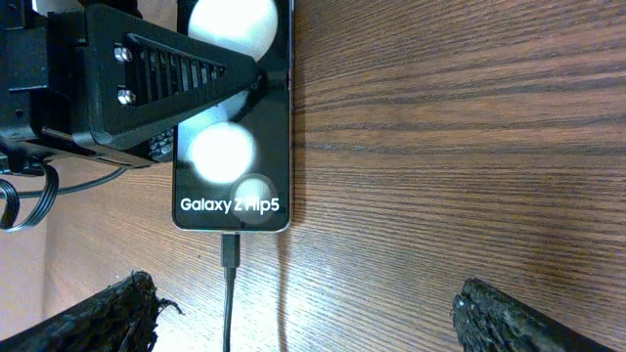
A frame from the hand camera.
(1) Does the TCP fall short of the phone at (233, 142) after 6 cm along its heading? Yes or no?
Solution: yes
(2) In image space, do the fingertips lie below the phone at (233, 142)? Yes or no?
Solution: yes
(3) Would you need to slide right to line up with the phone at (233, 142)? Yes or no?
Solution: no
